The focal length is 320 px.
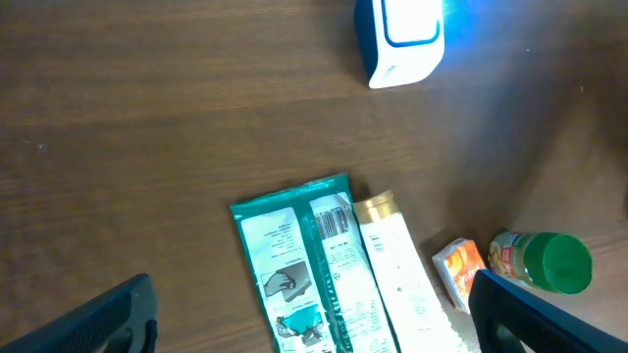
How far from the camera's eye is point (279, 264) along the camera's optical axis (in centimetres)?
35.1

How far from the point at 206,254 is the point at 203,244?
1.1 cm

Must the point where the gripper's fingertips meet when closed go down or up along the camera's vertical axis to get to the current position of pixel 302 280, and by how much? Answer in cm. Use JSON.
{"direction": "down", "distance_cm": 8.1}

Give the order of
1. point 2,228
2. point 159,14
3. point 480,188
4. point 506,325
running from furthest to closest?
point 480,188 > point 159,14 > point 2,228 > point 506,325

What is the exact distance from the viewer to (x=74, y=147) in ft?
1.114

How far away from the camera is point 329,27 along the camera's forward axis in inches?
16.82

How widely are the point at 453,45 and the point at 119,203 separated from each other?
488 millimetres

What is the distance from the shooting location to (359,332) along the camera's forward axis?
1.175 feet

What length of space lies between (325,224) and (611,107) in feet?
1.714

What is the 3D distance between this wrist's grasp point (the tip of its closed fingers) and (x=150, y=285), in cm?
4.7

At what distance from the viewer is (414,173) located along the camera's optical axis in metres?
0.421

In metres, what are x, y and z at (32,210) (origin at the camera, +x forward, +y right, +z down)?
(0.322, -0.290, 0.034)

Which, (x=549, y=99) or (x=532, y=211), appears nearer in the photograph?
(x=532, y=211)

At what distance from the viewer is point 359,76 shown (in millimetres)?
426

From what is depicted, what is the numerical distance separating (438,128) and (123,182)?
397 mm

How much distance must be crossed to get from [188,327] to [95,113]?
25.6 centimetres

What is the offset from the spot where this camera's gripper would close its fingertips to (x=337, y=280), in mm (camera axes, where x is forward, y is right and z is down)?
(265, 25, 84)

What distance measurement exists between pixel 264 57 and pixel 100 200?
0.250 meters

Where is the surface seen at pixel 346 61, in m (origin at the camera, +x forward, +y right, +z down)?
(0.426, 0.041, -0.155)

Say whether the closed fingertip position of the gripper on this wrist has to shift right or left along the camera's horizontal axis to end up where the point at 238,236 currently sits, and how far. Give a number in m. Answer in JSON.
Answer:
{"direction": "left", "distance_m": 0.086}

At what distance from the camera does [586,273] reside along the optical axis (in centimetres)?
35.1

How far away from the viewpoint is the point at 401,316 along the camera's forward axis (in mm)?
364

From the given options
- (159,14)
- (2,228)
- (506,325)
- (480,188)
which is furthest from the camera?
(480,188)

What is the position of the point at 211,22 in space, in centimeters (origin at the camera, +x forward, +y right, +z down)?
(39.4, -13.0, -19.3)

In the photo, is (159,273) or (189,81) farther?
(189,81)

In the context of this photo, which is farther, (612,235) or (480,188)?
(612,235)

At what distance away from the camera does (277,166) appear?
0.384 metres
